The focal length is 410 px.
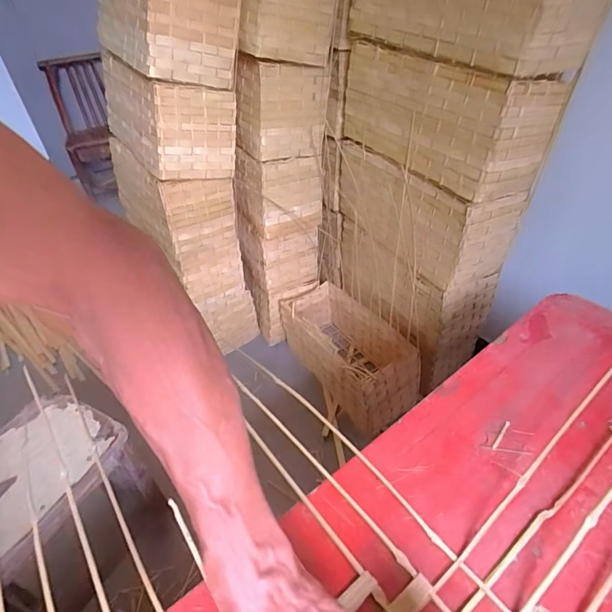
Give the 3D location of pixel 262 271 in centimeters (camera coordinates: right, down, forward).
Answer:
(-12.7, -10.1, 118.7)

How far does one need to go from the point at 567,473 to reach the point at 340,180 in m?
0.855

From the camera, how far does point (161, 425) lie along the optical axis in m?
0.261

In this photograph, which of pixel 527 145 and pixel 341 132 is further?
pixel 341 132

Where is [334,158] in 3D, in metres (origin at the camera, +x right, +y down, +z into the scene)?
(0.075, -0.394, 1.093)

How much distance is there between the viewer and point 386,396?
1.016 metres

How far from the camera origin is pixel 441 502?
0.455m

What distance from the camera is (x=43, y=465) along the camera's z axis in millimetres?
650

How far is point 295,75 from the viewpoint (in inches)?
35.97

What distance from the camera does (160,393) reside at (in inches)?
10.02

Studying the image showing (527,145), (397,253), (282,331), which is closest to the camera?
(527,145)

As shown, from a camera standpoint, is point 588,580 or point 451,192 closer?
point 588,580

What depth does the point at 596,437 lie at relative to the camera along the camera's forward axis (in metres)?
0.494

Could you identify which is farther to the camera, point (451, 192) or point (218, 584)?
point (451, 192)

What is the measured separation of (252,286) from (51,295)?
1127 mm

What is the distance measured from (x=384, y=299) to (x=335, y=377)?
0.252 metres

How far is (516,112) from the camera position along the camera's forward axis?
0.676 metres

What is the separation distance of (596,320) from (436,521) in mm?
415

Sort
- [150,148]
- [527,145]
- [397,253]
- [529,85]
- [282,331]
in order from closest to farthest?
[529,85] → [527,145] → [150,148] → [397,253] → [282,331]

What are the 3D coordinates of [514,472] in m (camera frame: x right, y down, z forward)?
(0.241, 0.192, 0.471)

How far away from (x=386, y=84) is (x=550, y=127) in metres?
0.329

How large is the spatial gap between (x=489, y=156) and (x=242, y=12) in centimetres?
57.9

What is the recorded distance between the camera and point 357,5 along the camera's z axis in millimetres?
852
